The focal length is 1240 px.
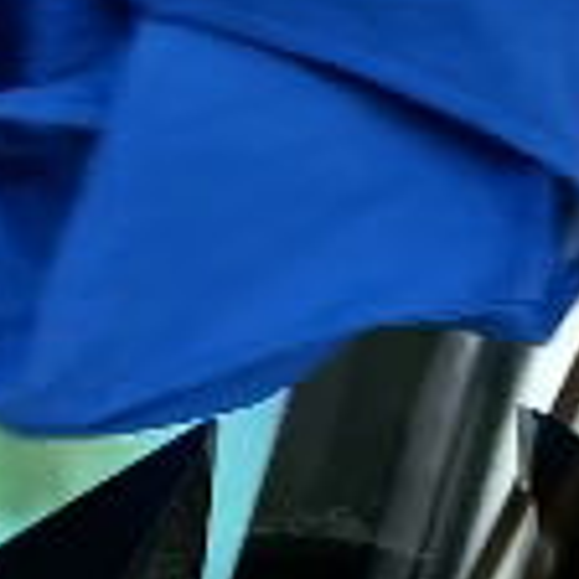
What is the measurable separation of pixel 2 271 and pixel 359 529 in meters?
0.120

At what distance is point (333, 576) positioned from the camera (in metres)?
0.323

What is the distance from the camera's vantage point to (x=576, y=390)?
338mm

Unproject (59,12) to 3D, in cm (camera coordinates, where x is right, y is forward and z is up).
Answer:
(-4.8, 26.3, 5.8)

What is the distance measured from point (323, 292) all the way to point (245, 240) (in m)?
0.020

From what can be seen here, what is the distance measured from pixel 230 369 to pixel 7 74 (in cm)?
7.8

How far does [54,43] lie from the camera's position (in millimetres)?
263

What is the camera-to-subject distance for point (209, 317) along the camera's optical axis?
250mm

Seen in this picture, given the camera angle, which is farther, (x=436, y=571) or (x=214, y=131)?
(x=436, y=571)

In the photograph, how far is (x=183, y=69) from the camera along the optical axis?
9.20 inches

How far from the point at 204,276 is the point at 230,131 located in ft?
0.096

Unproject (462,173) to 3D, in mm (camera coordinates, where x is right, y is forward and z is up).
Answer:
(37, 264, 25)

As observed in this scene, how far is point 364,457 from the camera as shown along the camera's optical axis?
0.323 m

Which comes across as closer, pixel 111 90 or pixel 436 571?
pixel 111 90

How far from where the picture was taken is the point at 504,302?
0.272 m

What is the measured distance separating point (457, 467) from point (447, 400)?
0.061 ft

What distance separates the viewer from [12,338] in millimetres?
252

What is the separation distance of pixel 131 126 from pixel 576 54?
0.329 feet

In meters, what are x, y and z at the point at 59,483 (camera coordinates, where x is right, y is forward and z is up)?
(-0.055, 0.300, -0.046)

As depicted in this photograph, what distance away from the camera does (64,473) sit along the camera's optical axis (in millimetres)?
300
